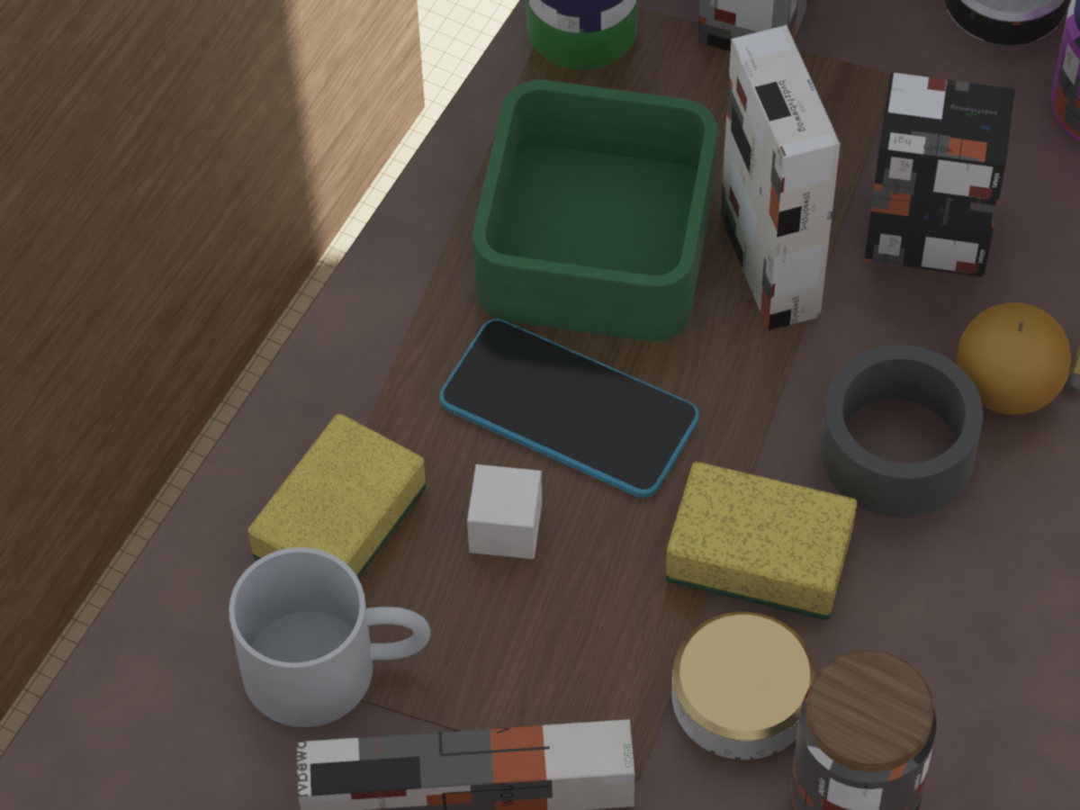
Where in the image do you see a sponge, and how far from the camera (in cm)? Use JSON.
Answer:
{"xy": [342, 497], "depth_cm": 189.2}

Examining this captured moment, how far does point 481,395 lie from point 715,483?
0.557 ft

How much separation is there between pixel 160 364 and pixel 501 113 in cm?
73.9

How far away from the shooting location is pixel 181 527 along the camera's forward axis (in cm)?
192.5

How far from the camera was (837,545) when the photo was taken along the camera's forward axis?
1.865 metres

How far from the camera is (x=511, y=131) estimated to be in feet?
6.625

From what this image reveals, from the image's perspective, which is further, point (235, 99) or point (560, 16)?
point (235, 99)

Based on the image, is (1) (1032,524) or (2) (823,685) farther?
(1) (1032,524)

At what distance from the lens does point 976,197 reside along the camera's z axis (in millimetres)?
1945

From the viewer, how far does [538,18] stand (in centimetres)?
208.5

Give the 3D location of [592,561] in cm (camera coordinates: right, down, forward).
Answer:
(3.2, 9.6, 190.7)

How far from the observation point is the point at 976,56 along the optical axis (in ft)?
6.934

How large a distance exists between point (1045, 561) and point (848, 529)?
130 millimetres

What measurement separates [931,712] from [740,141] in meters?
0.417

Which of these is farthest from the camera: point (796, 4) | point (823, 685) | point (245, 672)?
point (796, 4)

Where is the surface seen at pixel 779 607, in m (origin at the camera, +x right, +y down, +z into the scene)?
(0.146, 0.124, 1.884)

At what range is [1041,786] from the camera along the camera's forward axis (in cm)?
182.4

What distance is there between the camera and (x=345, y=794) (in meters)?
1.777
